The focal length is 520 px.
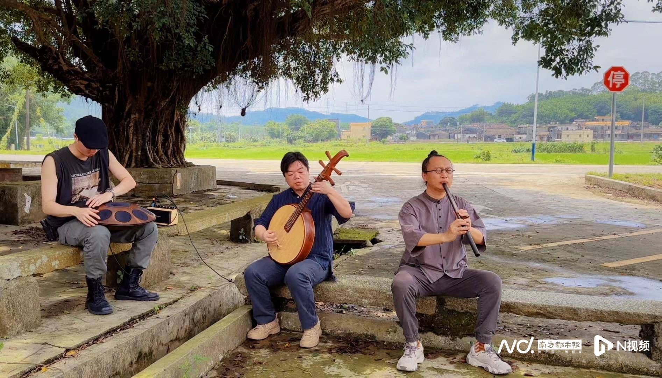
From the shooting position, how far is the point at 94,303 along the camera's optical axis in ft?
12.2

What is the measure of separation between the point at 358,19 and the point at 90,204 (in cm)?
640

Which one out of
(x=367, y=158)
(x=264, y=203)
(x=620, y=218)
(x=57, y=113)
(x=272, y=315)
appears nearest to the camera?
(x=272, y=315)

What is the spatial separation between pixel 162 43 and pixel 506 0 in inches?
249

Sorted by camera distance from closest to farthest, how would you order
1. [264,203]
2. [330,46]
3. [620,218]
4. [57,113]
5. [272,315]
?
1. [272,315]
2. [264,203]
3. [620,218]
4. [330,46]
5. [57,113]

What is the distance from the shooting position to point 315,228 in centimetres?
371

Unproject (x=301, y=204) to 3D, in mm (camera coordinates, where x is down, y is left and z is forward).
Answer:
(108, 206, 3578)

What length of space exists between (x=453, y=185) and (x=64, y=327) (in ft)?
44.5

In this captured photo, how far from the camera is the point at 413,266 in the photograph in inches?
135

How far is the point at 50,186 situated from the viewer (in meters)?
3.55

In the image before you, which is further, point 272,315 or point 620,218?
point 620,218

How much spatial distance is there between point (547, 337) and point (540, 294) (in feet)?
1.49

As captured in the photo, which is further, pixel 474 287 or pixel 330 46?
pixel 330 46

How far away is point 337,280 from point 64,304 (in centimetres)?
218

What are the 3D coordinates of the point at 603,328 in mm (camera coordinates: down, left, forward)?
(1035, -2032, 3842)

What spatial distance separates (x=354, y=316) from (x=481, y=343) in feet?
2.95

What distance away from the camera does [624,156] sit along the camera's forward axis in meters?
37.4

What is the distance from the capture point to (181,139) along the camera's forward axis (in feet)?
40.3

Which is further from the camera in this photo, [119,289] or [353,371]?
[119,289]

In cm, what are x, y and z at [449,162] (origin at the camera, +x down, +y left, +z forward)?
(-17, -75, 328)

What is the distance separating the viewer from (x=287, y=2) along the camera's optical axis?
28.9 ft

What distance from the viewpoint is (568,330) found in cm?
378

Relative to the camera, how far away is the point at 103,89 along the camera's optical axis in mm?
10625
